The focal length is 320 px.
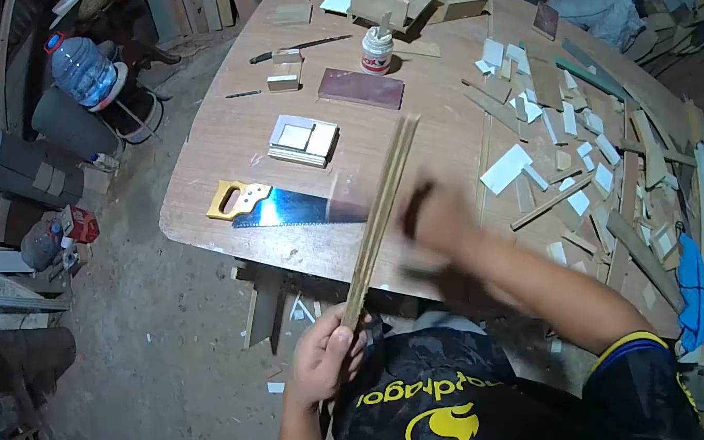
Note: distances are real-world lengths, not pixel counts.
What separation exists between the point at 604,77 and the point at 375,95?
920mm

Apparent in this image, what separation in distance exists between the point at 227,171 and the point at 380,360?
22.81 inches

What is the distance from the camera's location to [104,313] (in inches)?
55.71

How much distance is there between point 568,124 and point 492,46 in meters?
0.345

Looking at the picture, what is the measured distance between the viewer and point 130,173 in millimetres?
1602

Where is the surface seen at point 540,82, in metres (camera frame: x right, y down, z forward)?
(0.578, -0.455, 0.816)

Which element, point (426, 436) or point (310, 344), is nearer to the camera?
point (426, 436)

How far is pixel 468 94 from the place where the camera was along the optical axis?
0.813 metres

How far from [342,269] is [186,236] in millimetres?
405

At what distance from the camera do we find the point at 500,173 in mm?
750

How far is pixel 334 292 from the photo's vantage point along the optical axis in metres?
1.372

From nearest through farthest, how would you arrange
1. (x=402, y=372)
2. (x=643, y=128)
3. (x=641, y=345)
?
(x=641, y=345), (x=402, y=372), (x=643, y=128)

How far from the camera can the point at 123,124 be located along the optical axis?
1.552 m

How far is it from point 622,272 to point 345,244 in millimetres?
826

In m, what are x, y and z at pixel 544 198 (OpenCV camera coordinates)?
(0.510, -0.068, 0.740)

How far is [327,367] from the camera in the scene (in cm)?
29.6

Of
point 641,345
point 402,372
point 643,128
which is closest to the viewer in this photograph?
point 641,345

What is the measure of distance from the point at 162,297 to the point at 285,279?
714 millimetres

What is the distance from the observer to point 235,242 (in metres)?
0.715

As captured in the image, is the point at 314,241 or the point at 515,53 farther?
the point at 515,53

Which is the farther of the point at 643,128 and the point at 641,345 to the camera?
the point at 643,128

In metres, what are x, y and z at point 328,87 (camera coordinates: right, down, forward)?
(-0.068, -0.355, 0.798)

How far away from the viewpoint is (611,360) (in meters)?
0.223
